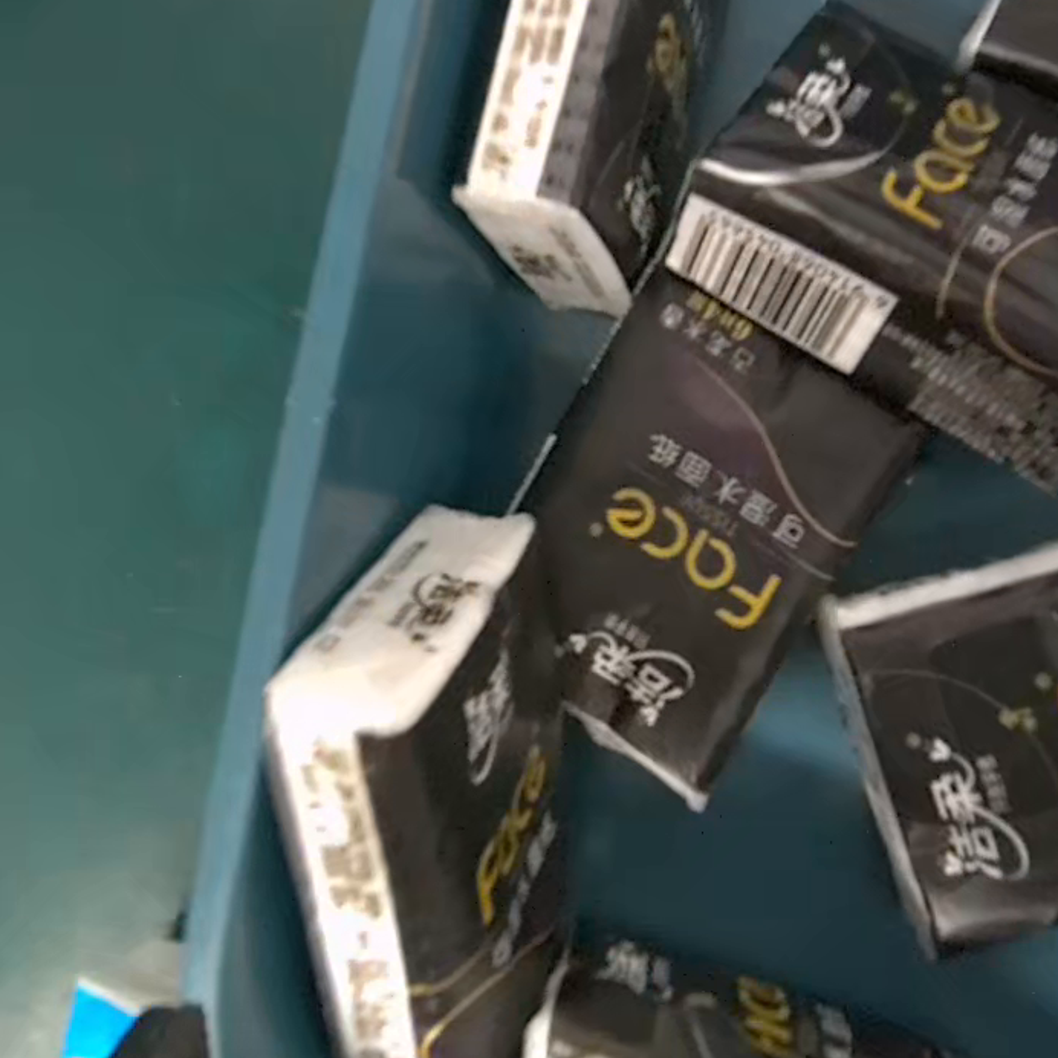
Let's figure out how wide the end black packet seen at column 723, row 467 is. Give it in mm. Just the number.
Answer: 42
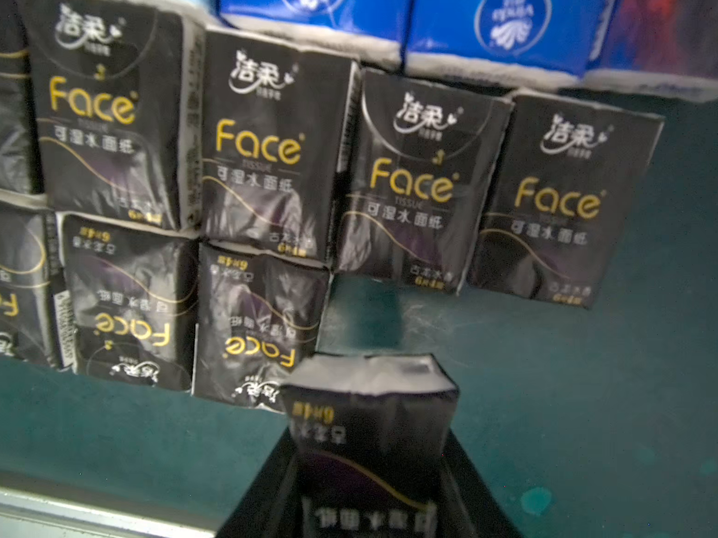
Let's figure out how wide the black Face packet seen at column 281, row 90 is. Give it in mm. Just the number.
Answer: 46
